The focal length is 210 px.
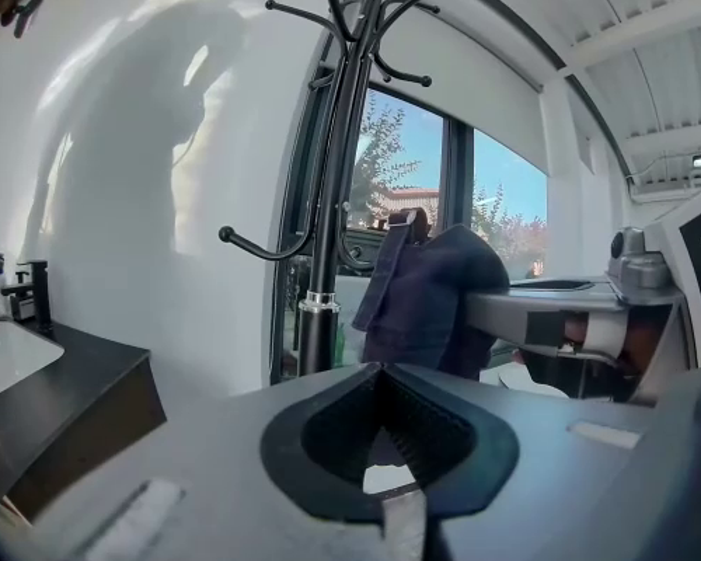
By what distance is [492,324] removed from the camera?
0.107m

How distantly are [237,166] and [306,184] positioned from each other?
29.4 centimetres

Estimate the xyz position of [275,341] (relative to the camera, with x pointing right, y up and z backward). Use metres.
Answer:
(-0.283, -0.230, -0.779)

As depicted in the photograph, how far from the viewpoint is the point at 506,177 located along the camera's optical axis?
890mm

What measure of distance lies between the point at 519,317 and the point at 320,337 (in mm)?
211

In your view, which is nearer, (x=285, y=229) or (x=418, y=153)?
(x=285, y=229)

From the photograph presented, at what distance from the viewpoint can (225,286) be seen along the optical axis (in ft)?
1.463

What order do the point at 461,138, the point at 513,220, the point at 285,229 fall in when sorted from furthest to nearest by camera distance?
the point at 513,220
the point at 461,138
the point at 285,229

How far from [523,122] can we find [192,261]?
1712 mm

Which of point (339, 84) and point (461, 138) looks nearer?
point (339, 84)

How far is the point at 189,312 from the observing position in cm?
43.2

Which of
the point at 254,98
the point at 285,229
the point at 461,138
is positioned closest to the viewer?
the point at 254,98

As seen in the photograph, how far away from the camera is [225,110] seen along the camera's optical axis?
0.378 meters

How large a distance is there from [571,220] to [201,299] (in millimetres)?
1741

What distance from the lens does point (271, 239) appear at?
1.561 feet

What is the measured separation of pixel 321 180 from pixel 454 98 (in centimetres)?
99.6

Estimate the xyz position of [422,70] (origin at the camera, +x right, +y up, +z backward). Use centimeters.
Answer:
(29.6, 93.4, -65.1)

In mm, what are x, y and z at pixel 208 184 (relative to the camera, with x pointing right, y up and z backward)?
(-319, 204, -402)

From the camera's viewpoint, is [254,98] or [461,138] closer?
[254,98]

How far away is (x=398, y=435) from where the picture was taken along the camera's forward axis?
9.1 cm

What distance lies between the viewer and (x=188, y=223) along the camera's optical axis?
405 mm

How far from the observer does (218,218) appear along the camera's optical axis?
1.378ft

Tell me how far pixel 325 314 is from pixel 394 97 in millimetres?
996
